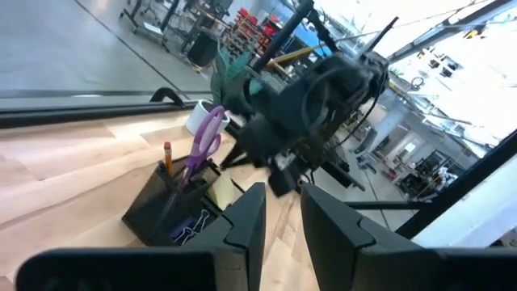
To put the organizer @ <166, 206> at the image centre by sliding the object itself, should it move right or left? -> Right
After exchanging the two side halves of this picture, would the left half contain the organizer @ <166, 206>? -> No
